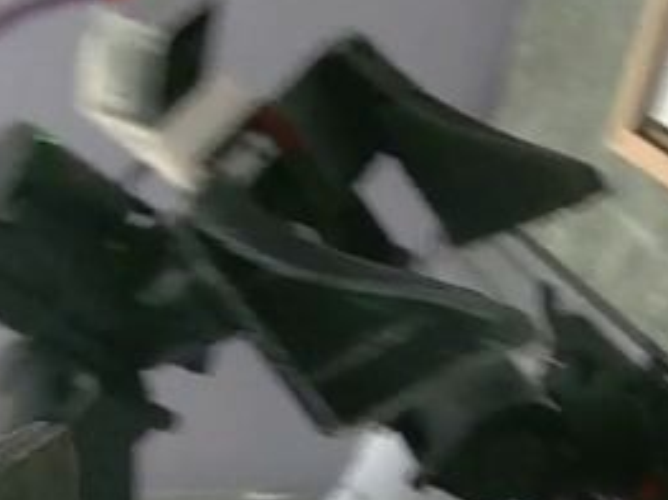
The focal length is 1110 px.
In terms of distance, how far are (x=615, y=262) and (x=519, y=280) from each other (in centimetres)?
10.4

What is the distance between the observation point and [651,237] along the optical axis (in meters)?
0.634

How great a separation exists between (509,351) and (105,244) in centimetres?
17.6

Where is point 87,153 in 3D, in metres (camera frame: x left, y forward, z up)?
(0.164, 0.768, 0.064)

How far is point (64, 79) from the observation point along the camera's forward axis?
745 millimetres

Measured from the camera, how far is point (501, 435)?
536 millimetres

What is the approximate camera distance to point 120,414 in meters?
0.466

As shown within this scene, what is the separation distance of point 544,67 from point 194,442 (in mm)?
410

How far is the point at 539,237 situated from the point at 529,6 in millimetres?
166

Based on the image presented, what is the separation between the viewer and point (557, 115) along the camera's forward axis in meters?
0.737

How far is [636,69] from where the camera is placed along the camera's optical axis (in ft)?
2.052

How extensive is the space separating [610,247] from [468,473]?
0.669 feet

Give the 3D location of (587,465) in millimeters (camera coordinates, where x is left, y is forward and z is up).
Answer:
(-137, 578, -116)

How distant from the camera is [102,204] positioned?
1.447 ft

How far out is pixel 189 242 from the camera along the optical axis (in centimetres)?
36.2

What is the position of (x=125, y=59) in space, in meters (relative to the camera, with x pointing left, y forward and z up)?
(0.069, 0.382, 0.064)

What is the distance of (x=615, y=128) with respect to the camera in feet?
2.087

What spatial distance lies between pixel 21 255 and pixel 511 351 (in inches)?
7.80
